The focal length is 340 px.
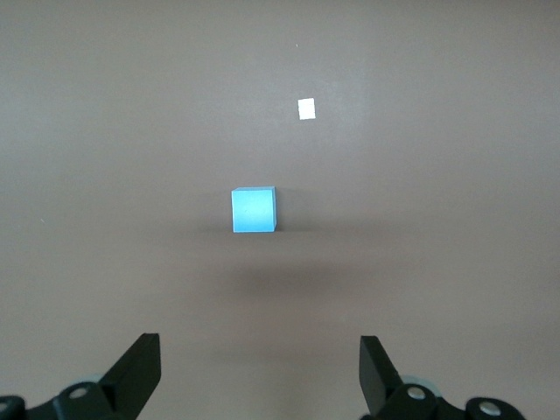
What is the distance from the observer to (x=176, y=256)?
0.56 meters

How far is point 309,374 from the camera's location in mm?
581

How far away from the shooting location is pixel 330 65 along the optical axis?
0.50 metres

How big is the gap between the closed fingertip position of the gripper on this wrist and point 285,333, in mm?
431

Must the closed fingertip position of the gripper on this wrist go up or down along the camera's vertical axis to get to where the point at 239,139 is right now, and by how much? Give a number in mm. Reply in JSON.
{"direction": "up", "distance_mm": 177}

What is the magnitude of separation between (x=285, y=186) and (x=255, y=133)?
95mm

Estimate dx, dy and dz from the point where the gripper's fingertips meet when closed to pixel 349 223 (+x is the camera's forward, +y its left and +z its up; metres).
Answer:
(0.374, -0.116, 0.047)

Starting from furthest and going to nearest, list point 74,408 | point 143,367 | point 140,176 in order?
point 140,176 → point 143,367 → point 74,408

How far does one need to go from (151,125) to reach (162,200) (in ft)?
0.39

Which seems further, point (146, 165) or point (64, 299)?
point (64, 299)

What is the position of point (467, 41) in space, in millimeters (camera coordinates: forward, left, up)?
(487, -268, 250)

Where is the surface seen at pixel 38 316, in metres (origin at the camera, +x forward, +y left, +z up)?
(0.587, 0.426, -0.179)

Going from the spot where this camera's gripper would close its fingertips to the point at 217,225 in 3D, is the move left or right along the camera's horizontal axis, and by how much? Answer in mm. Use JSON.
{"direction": "left", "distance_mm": 95}

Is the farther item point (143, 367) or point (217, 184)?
point (217, 184)

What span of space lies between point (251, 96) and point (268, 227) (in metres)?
0.20

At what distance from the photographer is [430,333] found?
560 mm

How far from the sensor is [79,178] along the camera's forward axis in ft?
1.79

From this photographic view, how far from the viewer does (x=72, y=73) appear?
518mm

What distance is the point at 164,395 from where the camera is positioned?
60.1 cm

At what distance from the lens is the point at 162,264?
1.845ft

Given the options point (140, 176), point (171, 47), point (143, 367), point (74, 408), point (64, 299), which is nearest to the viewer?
point (74, 408)

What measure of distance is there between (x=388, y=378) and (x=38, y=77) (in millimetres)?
639

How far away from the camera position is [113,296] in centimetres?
57.5

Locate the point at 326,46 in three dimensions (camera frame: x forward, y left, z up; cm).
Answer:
(49.6, -6.5, 24.6)

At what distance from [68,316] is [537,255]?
0.79 m

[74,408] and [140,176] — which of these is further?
[140,176]

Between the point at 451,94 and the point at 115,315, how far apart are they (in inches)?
25.52
